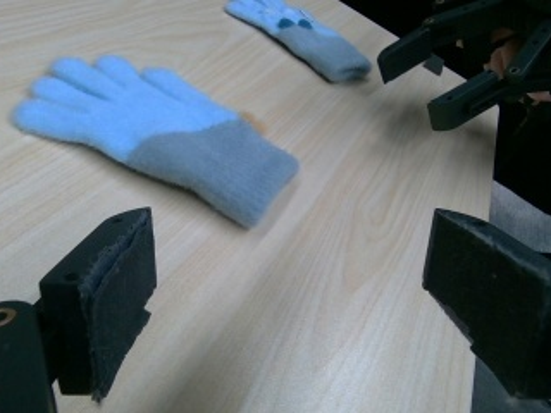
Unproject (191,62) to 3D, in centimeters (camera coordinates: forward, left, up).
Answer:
(24.8, 5.6, 9.6)

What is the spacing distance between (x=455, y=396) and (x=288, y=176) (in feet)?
0.406

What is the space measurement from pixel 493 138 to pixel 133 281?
0.365 metres

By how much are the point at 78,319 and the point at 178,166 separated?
112mm

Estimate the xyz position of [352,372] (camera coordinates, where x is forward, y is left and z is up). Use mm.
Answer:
(152, -31, -67)

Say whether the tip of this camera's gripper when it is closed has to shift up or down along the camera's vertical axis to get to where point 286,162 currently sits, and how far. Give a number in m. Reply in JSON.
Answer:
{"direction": "up", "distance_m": 0.031}

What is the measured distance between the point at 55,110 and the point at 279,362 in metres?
0.149

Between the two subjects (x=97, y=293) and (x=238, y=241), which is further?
(x=238, y=241)

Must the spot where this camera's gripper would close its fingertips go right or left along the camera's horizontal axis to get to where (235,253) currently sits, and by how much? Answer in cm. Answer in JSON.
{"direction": "left", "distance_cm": 2.3}

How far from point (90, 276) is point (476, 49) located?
12.15 inches

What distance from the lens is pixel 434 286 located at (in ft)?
0.314

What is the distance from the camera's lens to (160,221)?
163 mm

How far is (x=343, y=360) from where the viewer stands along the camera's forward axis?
15.4cm

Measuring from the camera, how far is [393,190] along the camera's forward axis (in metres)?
0.242

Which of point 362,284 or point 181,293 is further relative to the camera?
point 362,284

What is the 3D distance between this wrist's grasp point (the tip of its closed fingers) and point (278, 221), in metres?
0.075

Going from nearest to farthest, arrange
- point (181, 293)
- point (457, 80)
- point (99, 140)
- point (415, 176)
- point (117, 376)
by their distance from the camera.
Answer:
point (117, 376) < point (181, 293) < point (99, 140) < point (415, 176) < point (457, 80)

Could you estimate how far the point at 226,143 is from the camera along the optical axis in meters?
0.188

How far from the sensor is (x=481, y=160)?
314mm

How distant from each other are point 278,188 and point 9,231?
11.4 centimetres

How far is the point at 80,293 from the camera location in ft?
0.194

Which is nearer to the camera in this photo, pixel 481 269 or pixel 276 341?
pixel 481 269

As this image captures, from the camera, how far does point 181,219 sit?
6.59 inches

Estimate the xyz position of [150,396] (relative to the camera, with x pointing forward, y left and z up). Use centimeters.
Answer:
(12.0, 4.1, -6.2)

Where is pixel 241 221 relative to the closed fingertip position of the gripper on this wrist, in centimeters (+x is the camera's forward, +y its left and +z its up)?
(5.5, 2.0, 0.1)

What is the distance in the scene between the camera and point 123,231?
0.079 metres

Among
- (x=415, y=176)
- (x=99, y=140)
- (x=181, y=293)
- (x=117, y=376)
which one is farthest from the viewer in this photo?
(x=415, y=176)
